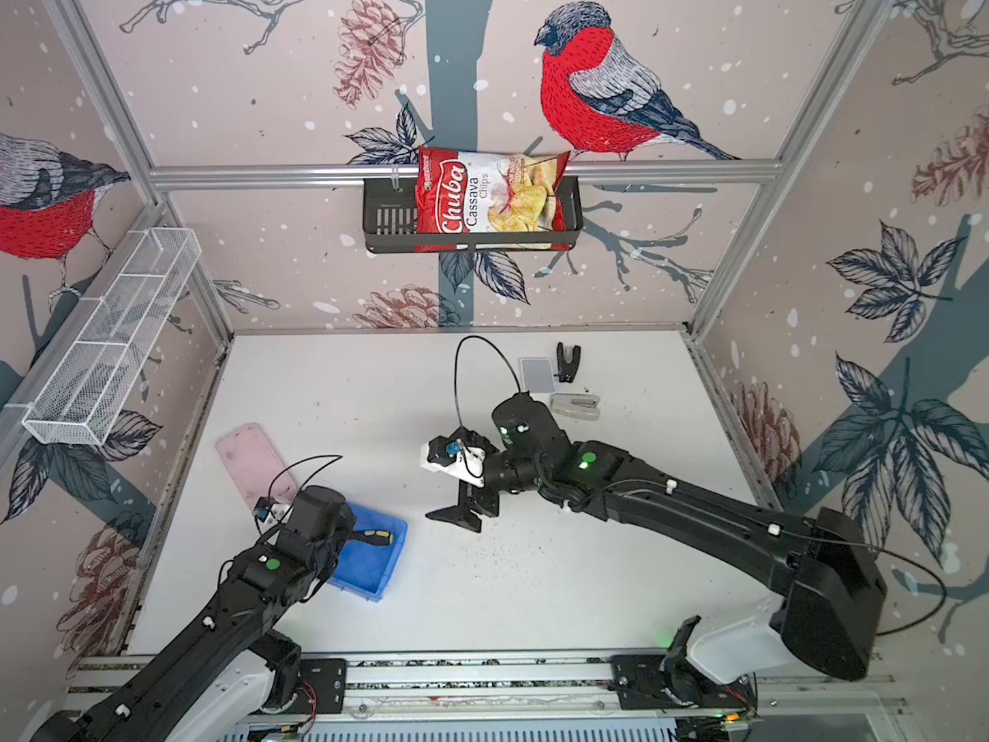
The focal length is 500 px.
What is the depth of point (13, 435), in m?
0.62
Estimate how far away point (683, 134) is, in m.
0.92
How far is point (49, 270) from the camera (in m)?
0.75
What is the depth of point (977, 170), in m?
0.61
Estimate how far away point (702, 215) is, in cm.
104.3
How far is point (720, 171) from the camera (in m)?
0.94
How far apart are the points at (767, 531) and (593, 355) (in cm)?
76.1
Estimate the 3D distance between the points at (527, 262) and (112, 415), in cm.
86.8
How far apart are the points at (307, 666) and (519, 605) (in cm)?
35.1
